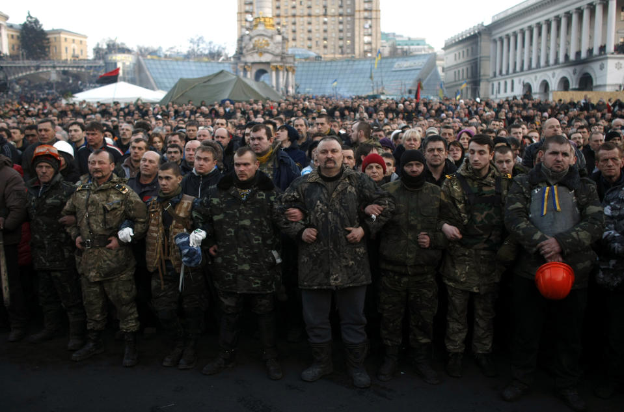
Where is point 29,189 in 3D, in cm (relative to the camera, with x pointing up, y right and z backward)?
(18, -313, -525)

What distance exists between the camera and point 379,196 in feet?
14.0

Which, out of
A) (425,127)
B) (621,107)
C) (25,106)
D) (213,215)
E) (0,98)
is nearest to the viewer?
(213,215)

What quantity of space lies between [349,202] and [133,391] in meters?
2.53

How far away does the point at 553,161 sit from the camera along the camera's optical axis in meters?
3.93

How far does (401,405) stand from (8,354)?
4.04 meters

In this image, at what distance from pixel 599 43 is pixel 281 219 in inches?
2262

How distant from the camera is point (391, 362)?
14.6ft

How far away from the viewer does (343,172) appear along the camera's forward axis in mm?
4383

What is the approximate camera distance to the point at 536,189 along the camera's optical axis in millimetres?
4016

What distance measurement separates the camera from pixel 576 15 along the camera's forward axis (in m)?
54.7

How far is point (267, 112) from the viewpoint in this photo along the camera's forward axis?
20531 mm

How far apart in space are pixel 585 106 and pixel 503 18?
5928 centimetres

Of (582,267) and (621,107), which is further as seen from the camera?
(621,107)

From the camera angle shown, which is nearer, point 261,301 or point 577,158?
point 261,301

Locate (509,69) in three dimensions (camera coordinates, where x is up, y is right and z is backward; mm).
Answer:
(21127, 30628, -73562)

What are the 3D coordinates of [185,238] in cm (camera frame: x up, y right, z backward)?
(-30, -115, -432)

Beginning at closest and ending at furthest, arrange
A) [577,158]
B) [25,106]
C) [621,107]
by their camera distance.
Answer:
[577,158], [621,107], [25,106]

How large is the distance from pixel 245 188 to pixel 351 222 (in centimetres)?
105

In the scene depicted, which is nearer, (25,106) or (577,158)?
(577,158)

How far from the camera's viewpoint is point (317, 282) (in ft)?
14.0

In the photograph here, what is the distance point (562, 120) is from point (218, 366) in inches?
672

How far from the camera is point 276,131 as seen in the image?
23.6 feet
